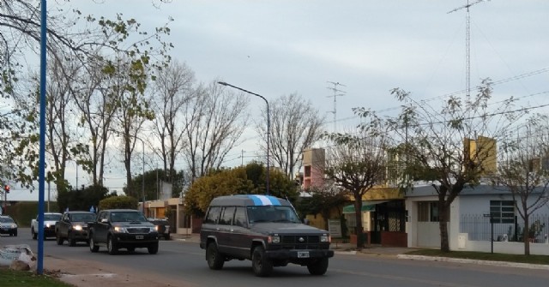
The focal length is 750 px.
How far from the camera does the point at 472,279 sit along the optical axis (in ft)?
64.5

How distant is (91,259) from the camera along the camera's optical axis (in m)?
27.4

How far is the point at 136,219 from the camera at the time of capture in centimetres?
3100

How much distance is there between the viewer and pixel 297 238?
19.3 meters

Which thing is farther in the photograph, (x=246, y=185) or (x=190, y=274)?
(x=246, y=185)

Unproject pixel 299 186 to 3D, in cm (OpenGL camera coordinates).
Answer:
(206, -350, -6078)

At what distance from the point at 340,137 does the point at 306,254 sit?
17.4 metres

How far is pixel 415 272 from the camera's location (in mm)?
22391

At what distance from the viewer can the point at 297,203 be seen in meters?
50.1

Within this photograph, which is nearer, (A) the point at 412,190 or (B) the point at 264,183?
(A) the point at 412,190

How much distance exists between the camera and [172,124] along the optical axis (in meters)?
67.2

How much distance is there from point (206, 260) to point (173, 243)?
20200 mm

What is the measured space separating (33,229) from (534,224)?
32.5 metres

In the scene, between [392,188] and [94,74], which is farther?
[392,188]

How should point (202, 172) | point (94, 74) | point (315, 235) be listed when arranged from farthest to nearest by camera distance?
point (202, 172)
point (315, 235)
point (94, 74)

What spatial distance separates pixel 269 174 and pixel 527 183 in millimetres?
22947

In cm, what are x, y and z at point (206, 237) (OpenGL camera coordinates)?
(-206, -284, -2247)

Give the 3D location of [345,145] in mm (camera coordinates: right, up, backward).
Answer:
(3739, -91, -39375)

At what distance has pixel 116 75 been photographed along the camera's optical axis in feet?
49.9

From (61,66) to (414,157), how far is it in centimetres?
1925

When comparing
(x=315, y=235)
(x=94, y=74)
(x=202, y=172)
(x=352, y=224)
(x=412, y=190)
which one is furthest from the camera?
(x=202, y=172)

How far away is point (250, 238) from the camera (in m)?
19.8

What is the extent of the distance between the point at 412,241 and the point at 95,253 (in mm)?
16466
